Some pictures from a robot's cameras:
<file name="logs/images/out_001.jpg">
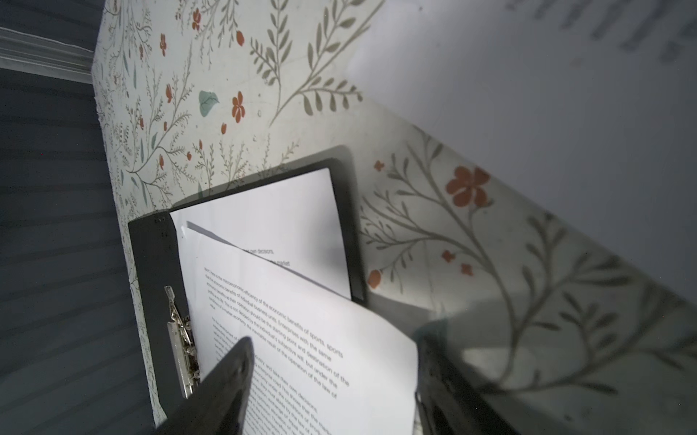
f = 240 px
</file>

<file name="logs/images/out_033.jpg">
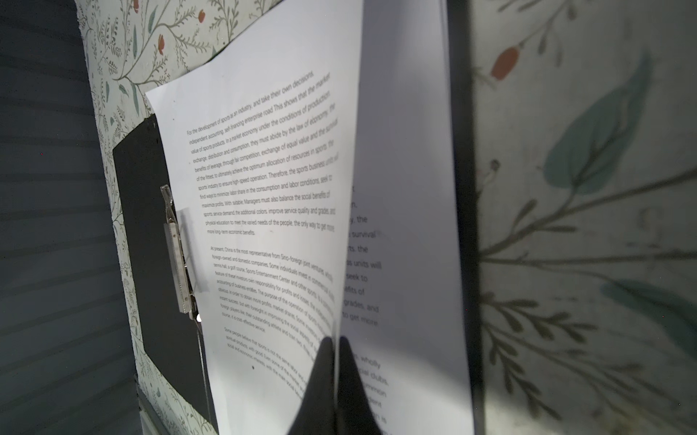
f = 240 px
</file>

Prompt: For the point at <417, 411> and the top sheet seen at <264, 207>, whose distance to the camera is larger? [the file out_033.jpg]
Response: It's the top sheet seen at <264, 207>.

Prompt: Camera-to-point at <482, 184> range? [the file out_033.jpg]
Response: 0.081 meters, roughly.

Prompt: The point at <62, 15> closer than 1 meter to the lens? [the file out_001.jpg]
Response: Yes

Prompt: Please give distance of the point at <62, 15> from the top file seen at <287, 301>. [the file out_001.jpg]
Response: It comes to 0.615 meters.

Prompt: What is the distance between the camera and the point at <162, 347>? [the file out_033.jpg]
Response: 0.326 meters or so.

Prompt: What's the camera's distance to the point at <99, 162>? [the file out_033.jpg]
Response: 0.469 meters, roughly.

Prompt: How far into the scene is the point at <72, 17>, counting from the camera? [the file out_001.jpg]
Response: 0.412 meters or so.

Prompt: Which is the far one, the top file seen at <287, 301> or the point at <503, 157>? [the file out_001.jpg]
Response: The top file seen at <287, 301> is deeper.

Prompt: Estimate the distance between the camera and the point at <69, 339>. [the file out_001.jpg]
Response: I'd say 0.460 meters.

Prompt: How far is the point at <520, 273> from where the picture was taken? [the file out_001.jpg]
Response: About 0.071 meters from the camera.

